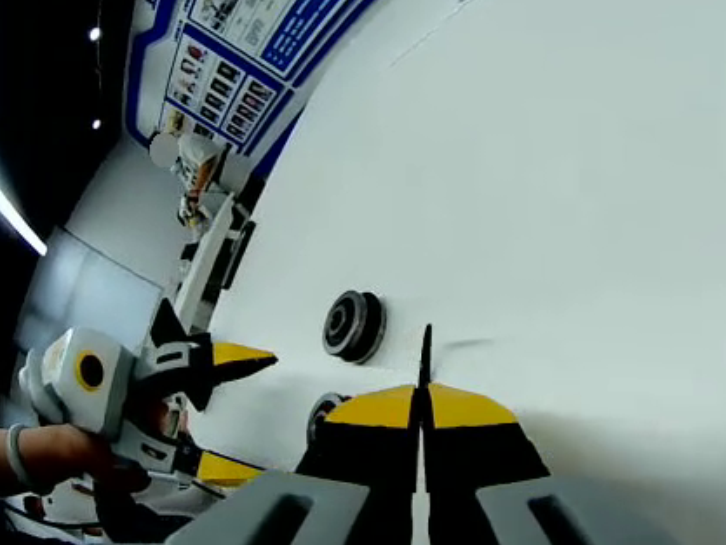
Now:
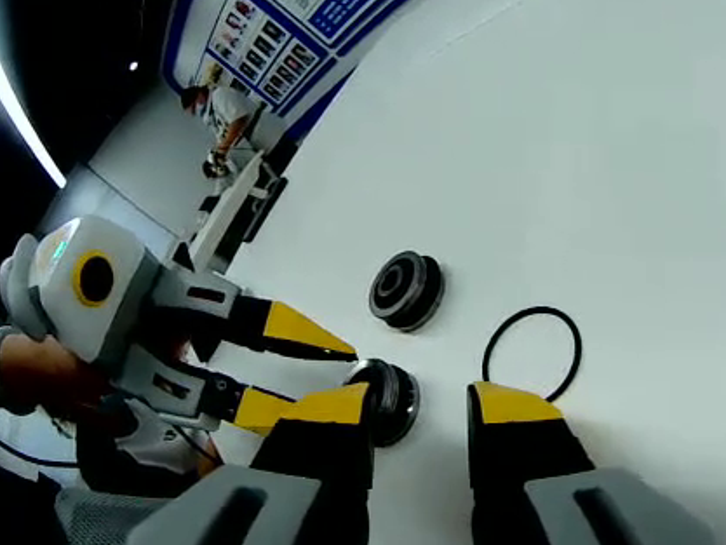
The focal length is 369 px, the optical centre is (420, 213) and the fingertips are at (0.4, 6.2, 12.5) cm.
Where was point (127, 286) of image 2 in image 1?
[114, 372]
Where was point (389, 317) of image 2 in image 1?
[339, 353]
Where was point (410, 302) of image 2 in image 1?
[354, 338]
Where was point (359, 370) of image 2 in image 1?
[318, 405]
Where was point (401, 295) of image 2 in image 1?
[346, 332]
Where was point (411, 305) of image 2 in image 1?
[356, 340]
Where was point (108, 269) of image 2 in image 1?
[98, 362]
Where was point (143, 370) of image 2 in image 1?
[134, 439]
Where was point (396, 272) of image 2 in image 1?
[340, 312]
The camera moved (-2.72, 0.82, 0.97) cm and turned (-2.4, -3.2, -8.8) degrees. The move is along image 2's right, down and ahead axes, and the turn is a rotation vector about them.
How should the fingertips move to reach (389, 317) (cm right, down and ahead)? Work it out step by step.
Same point in image 1: (339, 353)
Lens distortion: too large to triangulate
Depth: about 18.5 cm
Right of the camera: about -1.6 cm
Down from the camera: about 5.4 cm
Offset = (right, down, depth) - fingertips = (-1.6, 5.4, 18.5) - (0.4, 6.2, 12.5) = (-2.0, -0.8, 6.0) cm
Between the fingers? no
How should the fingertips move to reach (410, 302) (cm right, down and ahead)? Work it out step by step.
Same point in image 1: (354, 338)
Lens distortion: small
Corrected for the turn = (354, 338) rotated by (2.4, 3.2, 8.8) degrees = (359, 310)
Disparity in x = 359 - 410 = -51 px
Pixels from centre = 359 - 420 = -61 px
Depth = (focal length * move right - pixels from centre * move ahead) / disparity = (369 * (-2.72) - (-61) * 0.97) / (-51) = (-1003.68 - (-59.17)) / (-51) = -944.51 / (-51) = 18.5 cm
Right of the camera: about -0.6 cm
Down from the camera: about 4.6 cm
Offset = (right, down, depth) - fingertips = (-0.6, 4.6, 18.5) - (0.4, 6.2, 12.5) = (-1.0, -1.6, 6.0) cm
Between the fingers? no
